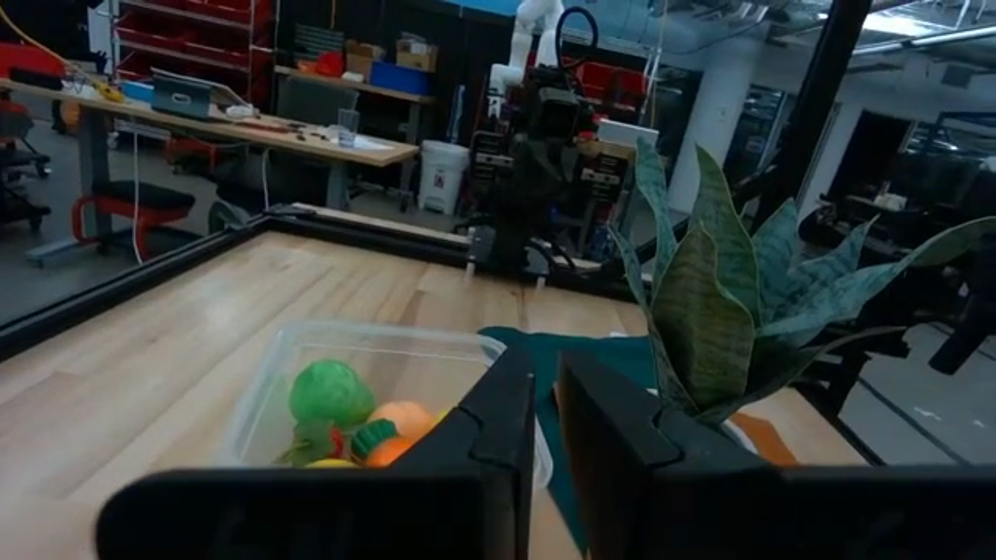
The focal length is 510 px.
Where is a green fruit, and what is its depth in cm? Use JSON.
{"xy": [330, 394], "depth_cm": 33.9}
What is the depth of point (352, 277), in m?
0.642
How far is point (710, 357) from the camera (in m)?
0.252
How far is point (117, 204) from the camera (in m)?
2.491
